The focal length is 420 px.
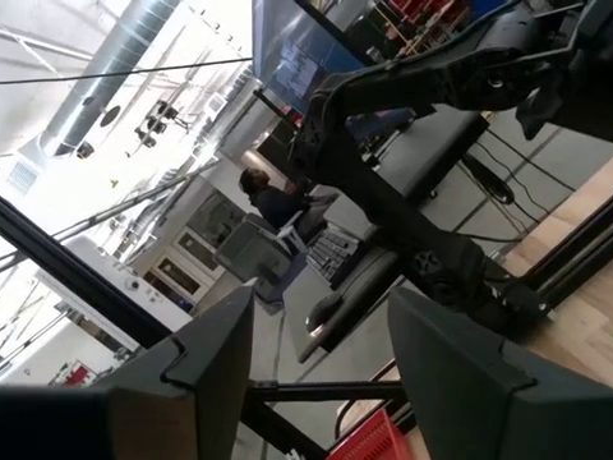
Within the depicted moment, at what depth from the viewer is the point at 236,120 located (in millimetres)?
4801

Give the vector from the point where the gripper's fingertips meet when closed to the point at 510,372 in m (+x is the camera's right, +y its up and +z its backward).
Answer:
(0.027, -0.003, 0.045)

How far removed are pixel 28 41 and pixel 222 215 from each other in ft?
8.205

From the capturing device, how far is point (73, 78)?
10.251ft

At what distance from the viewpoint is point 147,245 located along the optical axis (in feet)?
15.177

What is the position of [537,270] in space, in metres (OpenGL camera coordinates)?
(0.343, -0.060, -0.637)

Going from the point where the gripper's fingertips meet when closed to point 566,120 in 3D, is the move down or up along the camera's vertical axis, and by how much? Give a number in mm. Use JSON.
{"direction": "up", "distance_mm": 106}

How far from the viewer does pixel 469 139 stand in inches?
38.81

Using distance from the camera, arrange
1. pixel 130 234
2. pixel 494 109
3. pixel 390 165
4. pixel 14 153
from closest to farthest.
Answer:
1. pixel 494 109
2. pixel 390 165
3. pixel 14 153
4. pixel 130 234

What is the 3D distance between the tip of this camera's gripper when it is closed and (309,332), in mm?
963

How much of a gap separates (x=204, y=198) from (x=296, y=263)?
1892 mm

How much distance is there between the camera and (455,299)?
58.4 cm

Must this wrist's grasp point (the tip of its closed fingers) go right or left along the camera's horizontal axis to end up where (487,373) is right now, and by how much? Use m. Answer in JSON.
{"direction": "right", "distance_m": 0.023}

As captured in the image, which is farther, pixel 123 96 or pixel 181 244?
pixel 181 244

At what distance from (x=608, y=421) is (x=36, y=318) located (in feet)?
16.591

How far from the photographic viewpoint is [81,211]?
4.126m

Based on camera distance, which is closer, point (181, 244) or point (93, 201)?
point (93, 201)

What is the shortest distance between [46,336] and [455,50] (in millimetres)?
4884

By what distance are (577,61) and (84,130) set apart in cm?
381.5

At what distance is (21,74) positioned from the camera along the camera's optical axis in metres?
2.937

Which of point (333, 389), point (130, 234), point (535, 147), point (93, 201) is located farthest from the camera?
point (130, 234)

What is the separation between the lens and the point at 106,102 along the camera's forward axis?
3409 millimetres

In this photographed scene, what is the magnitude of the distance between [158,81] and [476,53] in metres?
4.724

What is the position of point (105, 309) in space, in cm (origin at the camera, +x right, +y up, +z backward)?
(-29.2, -11.6, -58.4)

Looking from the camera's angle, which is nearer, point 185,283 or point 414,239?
point 414,239

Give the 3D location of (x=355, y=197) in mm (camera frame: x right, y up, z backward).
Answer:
(64, 43, -555)

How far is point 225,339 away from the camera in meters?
0.075
